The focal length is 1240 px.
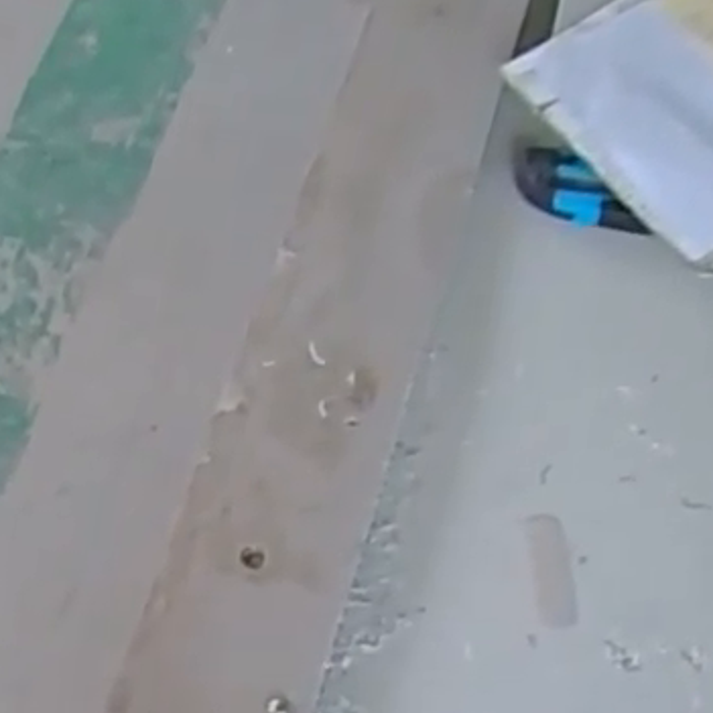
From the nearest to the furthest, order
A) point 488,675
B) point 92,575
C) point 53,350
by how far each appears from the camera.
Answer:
point 488,675 < point 92,575 < point 53,350

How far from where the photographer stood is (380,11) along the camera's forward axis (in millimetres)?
716

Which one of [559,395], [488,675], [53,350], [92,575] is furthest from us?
[53,350]

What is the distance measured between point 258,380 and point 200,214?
0.937m

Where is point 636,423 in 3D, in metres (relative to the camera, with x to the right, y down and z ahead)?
(0.133, 0.033, 0.598)

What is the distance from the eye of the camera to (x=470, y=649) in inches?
21.60

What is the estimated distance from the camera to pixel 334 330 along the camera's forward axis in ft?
2.003

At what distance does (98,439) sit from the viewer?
1.445 m

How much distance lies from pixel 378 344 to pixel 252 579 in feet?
0.445

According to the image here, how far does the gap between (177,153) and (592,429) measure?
1.094 m

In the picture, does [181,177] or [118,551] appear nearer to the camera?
[118,551]

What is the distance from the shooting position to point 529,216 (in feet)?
2.138

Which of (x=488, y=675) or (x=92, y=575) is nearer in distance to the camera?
(x=488, y=675)

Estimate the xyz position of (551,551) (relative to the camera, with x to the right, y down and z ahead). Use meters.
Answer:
(0.089, 0.090, 0.571)

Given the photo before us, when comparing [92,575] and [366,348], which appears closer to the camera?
[366,348]

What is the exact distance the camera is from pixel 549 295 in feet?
2.067

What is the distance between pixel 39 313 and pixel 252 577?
1.051 m

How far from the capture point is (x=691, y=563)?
0.569 metres

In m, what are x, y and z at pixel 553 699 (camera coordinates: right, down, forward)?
(0.086, 0.150, 0.538)

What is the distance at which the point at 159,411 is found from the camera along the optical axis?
145.4 centimetres

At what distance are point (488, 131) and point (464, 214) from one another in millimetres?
49

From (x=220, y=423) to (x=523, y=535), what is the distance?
15.1 cm

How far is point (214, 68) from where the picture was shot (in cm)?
162.2
